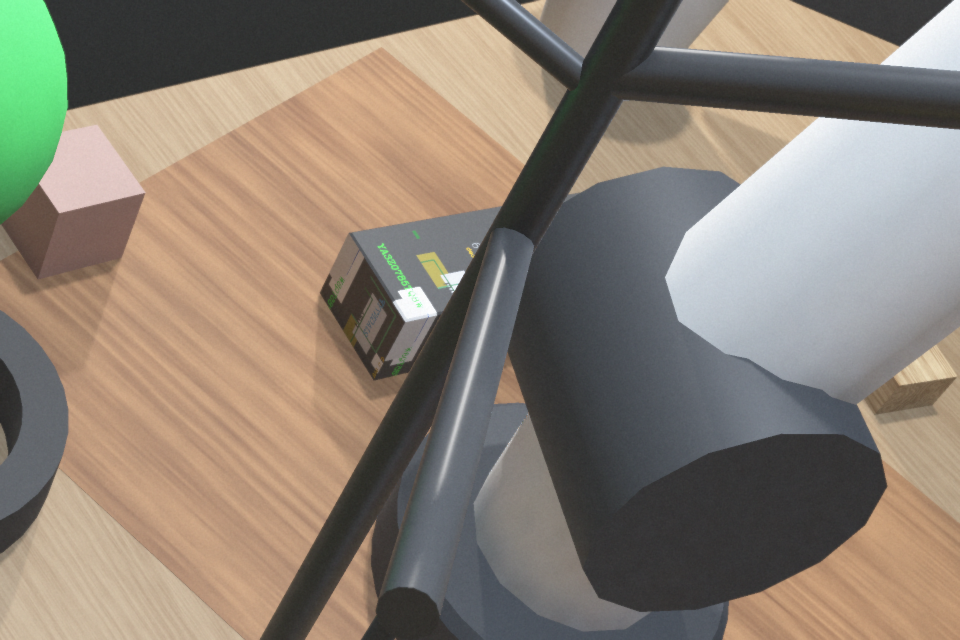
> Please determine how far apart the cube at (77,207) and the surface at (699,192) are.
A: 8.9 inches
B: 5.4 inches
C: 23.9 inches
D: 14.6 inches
A
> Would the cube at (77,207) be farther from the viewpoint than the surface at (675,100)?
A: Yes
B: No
A
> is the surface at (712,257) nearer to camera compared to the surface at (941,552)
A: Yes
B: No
A
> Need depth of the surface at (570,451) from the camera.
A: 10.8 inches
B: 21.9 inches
B
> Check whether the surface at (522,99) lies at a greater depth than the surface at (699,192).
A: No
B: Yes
B
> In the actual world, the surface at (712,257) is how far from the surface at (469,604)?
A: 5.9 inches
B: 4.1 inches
A
